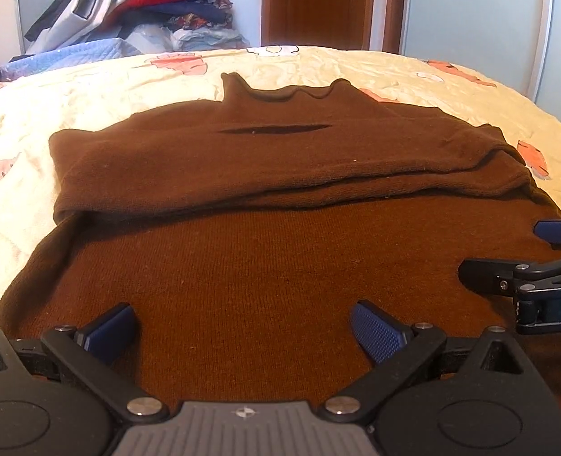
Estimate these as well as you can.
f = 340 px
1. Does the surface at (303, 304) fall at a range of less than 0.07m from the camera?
no
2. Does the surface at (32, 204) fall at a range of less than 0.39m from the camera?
yes
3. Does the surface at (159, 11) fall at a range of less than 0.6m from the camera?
no
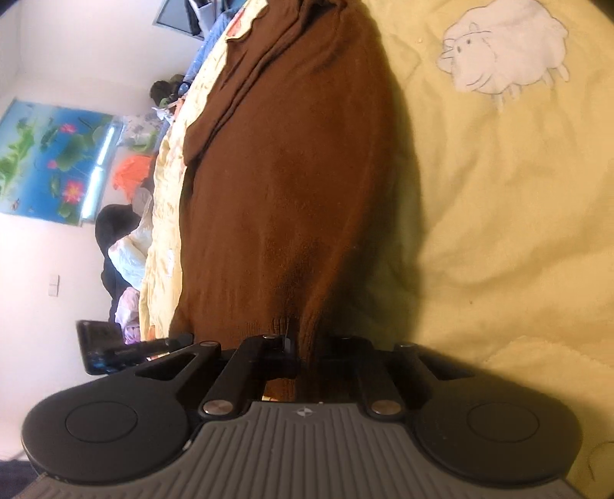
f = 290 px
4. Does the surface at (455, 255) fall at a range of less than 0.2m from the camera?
yes
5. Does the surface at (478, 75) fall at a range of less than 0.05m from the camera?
no
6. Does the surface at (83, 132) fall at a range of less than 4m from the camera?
yes
